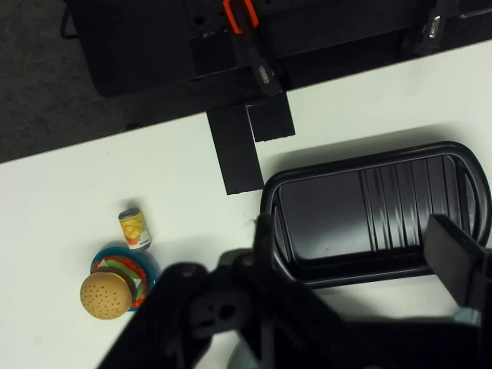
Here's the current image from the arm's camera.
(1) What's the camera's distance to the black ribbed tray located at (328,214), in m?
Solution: 0.472 metres
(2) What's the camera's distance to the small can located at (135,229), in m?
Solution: 0.495 metres
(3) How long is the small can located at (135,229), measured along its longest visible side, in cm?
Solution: 5.8 centimetres
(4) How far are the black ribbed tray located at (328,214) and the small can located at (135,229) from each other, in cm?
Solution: 25.3 centimetres
